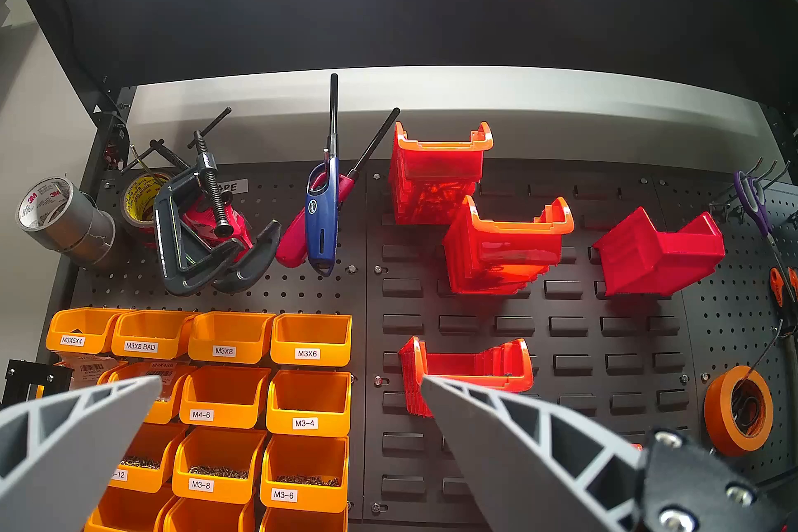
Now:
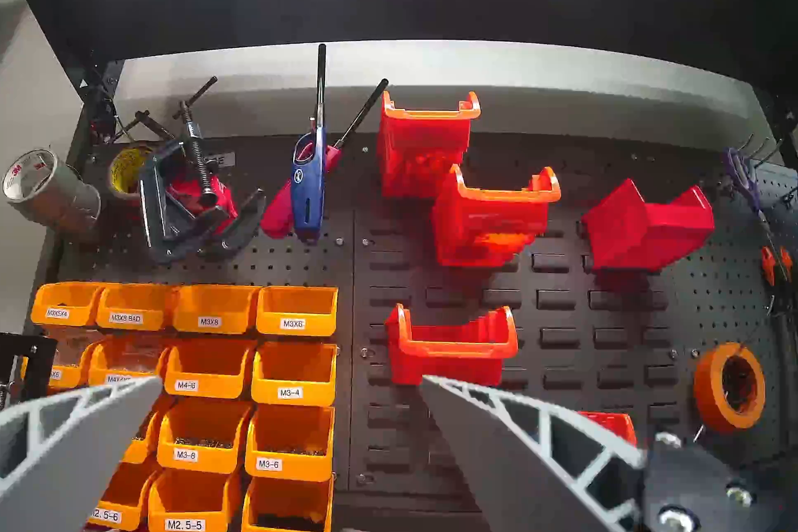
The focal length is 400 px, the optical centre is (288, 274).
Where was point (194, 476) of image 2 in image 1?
[209, 506]
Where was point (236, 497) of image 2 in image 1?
[251, 527]
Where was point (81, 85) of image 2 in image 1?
[95, 110]
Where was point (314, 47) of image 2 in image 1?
[326, 76]
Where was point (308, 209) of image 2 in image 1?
[322, 240]
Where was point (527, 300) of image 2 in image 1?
[540, 327]
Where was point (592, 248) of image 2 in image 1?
[604, 274]
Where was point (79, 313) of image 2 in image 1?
[93, 341]
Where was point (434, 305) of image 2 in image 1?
[447, 332]
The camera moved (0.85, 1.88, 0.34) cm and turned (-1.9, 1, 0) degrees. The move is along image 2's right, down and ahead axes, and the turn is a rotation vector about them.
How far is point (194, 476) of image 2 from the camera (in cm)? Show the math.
Match in image 1: (209, 506)
Lens distortion: too large to triangulate
Depth by eye ~ 45.2 cm
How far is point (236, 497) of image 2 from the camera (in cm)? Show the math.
Match in image 1: (251, 527)
Lens distortion: too large to triangulate
Depth by eye ~ 42.7 cm
